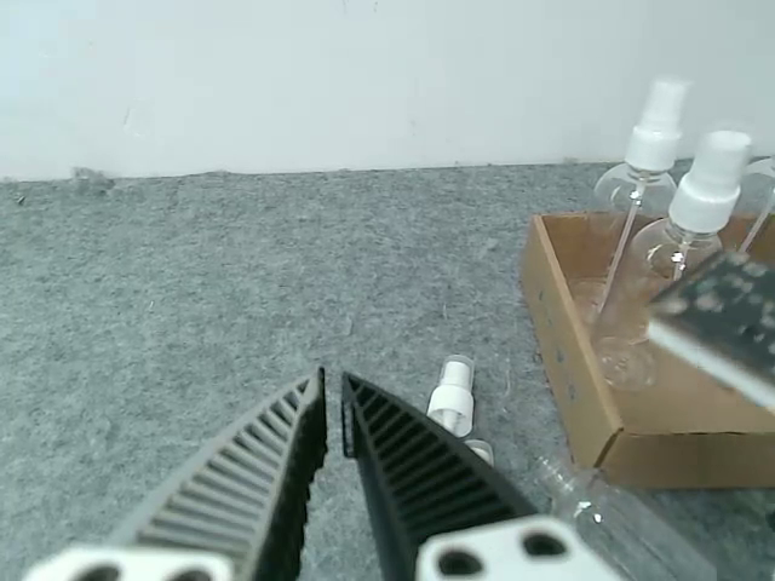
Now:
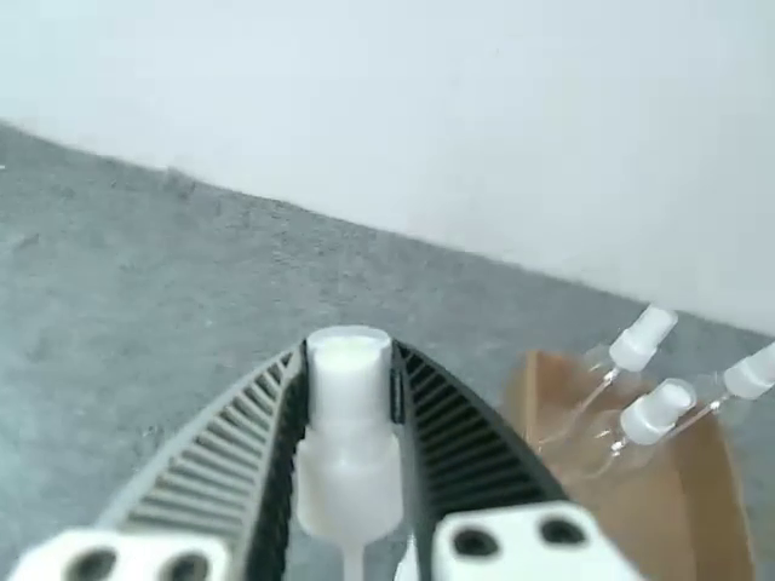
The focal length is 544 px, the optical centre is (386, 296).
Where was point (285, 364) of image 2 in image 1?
on the gripper
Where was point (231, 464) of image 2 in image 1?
on the gripper
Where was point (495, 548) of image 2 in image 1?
on the gripper
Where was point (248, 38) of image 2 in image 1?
out of view
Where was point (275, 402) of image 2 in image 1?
on the gripper
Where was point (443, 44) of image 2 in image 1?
out of view
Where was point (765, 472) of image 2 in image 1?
out of view
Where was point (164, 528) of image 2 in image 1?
on the gripper
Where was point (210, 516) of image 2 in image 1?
on the gripper
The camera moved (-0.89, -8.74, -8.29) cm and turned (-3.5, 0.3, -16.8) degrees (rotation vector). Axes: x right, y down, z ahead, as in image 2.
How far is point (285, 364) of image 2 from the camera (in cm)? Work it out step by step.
Match in image 1: it moves with the camera, so can't triangulate
Estimated depth ≈ 12.3 cm
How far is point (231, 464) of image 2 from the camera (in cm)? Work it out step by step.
Match in image 1: it moves with the camera, so can't triangulate
Estimated depth ≈ 9.2 cm
